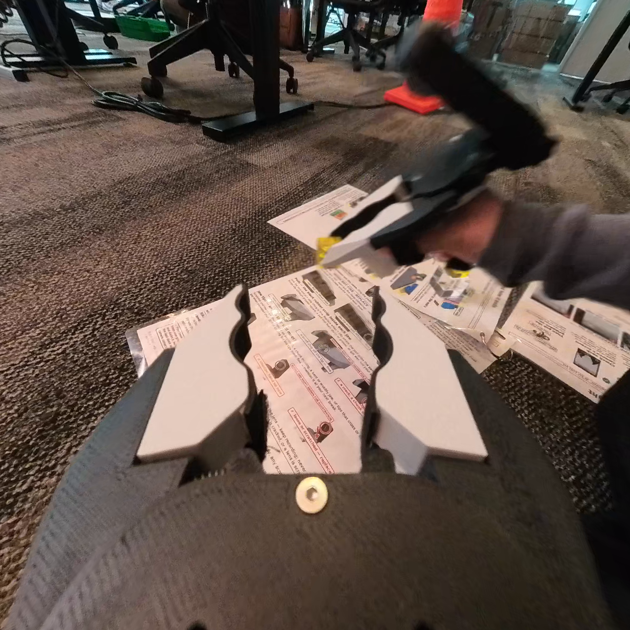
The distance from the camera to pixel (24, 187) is fifty-two centimetres.
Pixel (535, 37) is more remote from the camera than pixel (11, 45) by two hundred ninety-five centimetres.
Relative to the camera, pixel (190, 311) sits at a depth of thirty-six centimetres.
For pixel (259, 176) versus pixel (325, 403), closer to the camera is pixel (325, 403).
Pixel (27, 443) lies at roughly twenty-four centimetres from the camera.
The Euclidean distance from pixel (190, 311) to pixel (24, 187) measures forty-nine centimetres.
